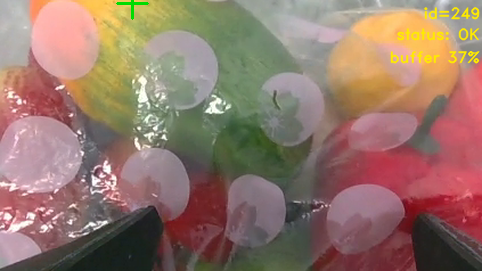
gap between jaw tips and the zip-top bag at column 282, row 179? Distance is 14 mm.
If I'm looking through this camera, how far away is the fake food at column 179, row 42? I'd say 145 mm.
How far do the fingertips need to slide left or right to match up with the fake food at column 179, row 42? 35 mm to the left to line up with the fake food at column 179, row 42.
